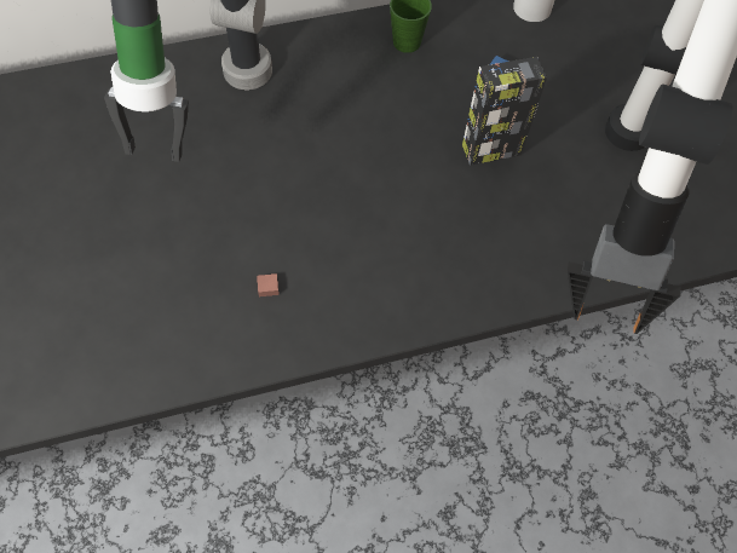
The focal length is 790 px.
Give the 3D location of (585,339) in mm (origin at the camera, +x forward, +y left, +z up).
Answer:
(1942, -531, -155)

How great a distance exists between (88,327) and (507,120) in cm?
69.7

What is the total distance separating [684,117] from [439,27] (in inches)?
31.40

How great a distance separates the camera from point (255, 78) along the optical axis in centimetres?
133.6

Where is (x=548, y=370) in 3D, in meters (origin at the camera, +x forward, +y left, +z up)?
(1.901, -0.433, -0.227)

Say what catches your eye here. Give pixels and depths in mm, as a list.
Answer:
- cup (409, 29): 1351 mm
- block (268, 284): 1172 mm
- box (502, 109): 1189 mm

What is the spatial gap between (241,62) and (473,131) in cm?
40.5

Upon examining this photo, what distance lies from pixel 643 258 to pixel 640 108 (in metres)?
0.493

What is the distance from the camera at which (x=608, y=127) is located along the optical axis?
132.2 cm

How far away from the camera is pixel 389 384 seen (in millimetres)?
1873

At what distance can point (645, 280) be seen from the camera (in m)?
0.866

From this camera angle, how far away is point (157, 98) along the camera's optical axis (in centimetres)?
94.6

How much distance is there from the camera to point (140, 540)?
1.692 metres

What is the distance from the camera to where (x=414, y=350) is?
1.150 meters

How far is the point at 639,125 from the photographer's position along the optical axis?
1286mm
